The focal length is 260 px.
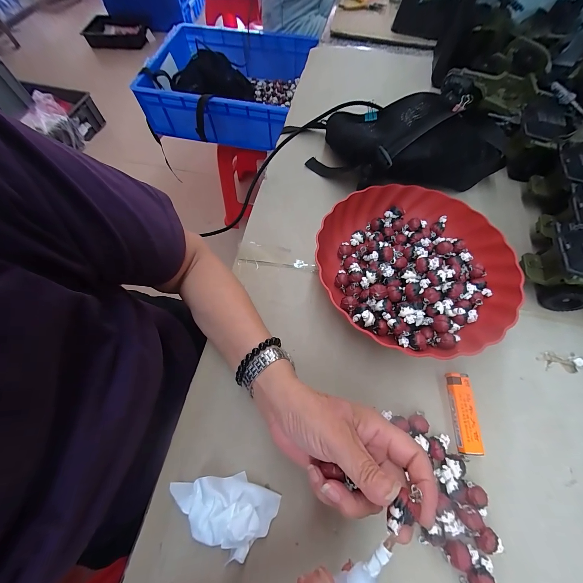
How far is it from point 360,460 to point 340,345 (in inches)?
5.73

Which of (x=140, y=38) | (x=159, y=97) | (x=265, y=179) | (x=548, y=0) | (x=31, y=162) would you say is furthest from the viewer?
(x=140, y=38)

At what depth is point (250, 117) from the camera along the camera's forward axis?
2.467ft

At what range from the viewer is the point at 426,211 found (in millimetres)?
398

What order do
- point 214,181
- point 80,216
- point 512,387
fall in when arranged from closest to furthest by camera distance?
point 80,216, point 512,387, point 214,181

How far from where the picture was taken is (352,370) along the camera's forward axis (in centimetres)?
31.4

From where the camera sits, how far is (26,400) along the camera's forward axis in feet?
0.525

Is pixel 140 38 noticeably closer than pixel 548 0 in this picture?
No

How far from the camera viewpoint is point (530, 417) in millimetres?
301

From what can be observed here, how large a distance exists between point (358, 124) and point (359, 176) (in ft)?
0.337

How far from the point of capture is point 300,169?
461 mm

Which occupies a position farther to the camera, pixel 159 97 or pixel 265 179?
pixel 159 97

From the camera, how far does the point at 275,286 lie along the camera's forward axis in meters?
0.368

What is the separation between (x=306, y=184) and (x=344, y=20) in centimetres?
64.3

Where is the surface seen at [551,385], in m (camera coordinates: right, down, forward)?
(0.308, 0.112, 0.312)

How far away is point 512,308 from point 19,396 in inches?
17.37

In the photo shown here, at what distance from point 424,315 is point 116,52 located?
8.364 feet

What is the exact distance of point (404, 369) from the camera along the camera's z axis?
0.312m

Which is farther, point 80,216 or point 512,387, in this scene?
point 512,387

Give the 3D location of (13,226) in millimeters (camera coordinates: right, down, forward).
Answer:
(-158, -37, 150)

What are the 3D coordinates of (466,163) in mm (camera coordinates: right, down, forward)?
(260, -190, 392)

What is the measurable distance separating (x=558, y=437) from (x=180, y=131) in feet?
3.534

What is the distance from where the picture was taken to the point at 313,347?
328 millimetres
